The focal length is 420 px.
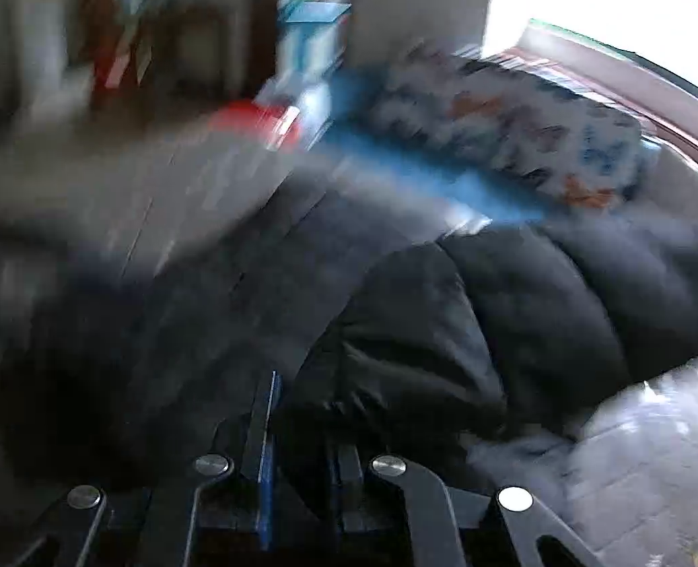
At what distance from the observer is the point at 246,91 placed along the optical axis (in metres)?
2.075

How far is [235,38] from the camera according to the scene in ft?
6.127

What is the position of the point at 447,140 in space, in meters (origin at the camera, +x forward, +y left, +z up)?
(1.402, -0.365, 0.508)

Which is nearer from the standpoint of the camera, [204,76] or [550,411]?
[550,411]

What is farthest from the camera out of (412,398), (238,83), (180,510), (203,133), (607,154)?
(238,83)

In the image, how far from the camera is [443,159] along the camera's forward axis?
4.363 ft

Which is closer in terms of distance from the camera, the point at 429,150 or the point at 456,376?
the point at 456,376

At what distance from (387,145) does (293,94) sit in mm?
354

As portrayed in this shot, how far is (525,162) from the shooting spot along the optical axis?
1.292m

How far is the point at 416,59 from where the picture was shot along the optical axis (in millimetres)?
1344

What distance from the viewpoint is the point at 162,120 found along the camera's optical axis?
2123 millimetres

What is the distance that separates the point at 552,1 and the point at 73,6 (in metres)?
3.183

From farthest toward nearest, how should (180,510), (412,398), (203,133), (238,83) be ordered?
(238,83), (203,133), (412,398), (180,510)

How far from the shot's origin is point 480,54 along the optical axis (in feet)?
4.487

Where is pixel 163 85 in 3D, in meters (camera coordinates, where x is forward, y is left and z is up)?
(2.185, 1.138, 1.251)

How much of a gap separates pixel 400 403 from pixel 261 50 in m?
2.245

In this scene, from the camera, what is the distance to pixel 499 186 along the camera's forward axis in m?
1.259

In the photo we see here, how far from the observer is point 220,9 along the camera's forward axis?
1.788 meters

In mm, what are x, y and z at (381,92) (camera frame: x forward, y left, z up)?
(1440, -140, 715)

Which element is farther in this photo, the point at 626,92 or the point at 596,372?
the point at 626,92

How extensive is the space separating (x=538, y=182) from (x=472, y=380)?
136.1cm

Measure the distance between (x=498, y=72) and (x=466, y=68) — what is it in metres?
0.119

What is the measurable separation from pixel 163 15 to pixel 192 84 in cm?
49.5
